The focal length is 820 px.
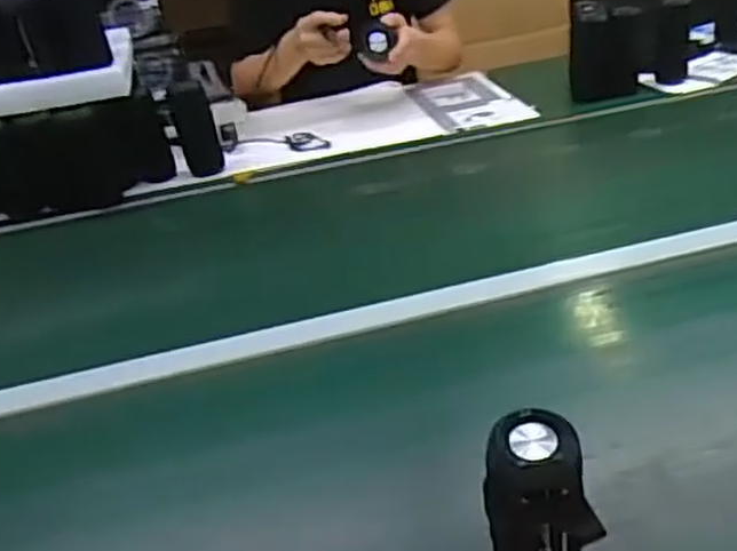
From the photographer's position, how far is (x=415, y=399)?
91.0 cm

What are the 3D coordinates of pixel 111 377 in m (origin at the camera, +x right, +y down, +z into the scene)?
(-0.435, 0.178, 1.432)

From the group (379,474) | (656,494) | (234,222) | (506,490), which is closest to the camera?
(506,490)

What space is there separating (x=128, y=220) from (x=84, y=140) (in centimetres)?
15.8

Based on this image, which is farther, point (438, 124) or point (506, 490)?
point (438, 124)

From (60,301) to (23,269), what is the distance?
8.8cm

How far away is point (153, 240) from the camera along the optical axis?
1.541 metres

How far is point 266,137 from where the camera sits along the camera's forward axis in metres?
1.618

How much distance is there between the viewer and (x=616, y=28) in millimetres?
1598

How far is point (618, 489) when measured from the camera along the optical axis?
66.7 centimetres

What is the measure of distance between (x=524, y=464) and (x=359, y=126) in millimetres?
1171

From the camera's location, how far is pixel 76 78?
141.0 centimetres

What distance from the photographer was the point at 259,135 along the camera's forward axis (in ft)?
5.337

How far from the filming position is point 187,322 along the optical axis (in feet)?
5.430

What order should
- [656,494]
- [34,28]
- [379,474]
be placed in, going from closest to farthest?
1. [656,494]
2. [379,474]
3. [34,28]

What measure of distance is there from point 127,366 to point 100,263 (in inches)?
9.39

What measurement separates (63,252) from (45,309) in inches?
5.21

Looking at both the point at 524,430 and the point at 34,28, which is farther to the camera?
the point at 34,28

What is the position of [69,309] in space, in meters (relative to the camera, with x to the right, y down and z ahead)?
(-0.563, 0.068, 1.604)

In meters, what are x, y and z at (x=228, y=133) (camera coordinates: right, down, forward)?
(-0.258, -0.262, 1.578)

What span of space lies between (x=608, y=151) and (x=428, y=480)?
100.1 cm

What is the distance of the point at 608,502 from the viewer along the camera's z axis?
649mm

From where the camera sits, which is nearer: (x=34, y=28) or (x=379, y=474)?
(x=379, y=474)
